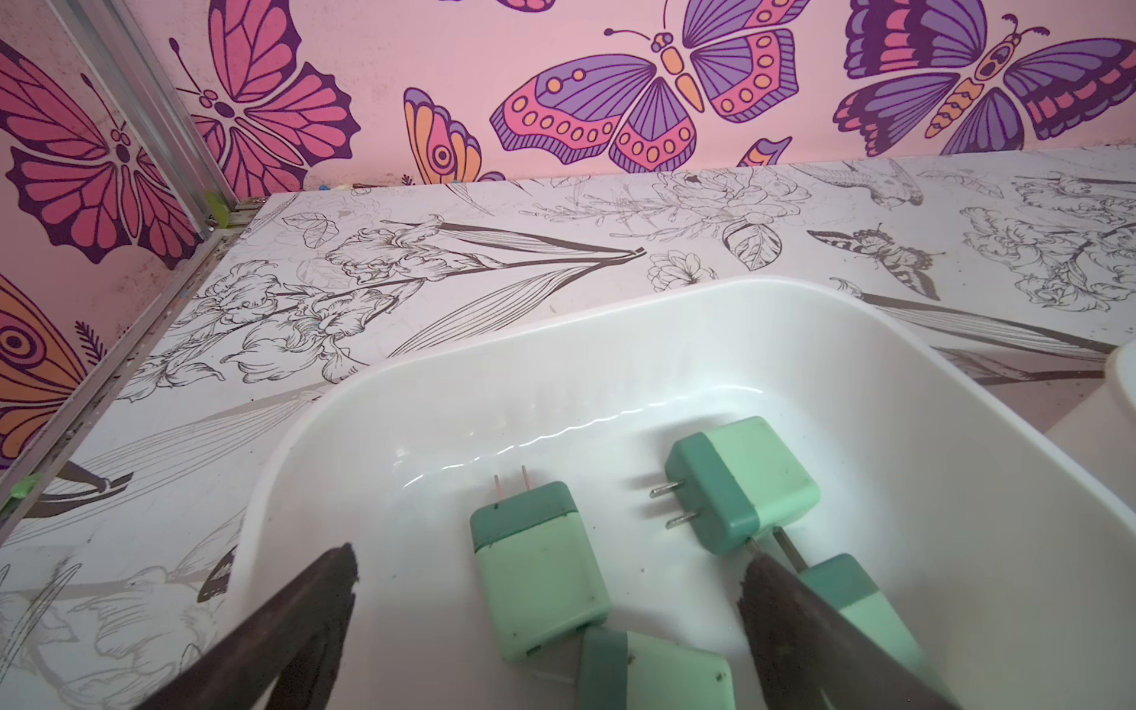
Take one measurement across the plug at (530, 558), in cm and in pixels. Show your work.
Actual size ≈ 4.0 cm
Edges: (480, 577), (587, 539)
Size in the image = √((587 - 480)² + (577 - 539)²) = 114 px
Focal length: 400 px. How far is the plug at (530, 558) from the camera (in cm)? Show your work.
Depth = focal length · actual size / size in the image = 400 · 4.0 / 114 = 14.0 cm
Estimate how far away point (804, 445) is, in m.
0.197
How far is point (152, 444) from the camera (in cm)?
21.1
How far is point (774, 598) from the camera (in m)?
0.090
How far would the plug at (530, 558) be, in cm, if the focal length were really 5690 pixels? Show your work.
Depth = focal length · actual size / size in the image = 5690 · 4.0 / 114 = 199.6 cm
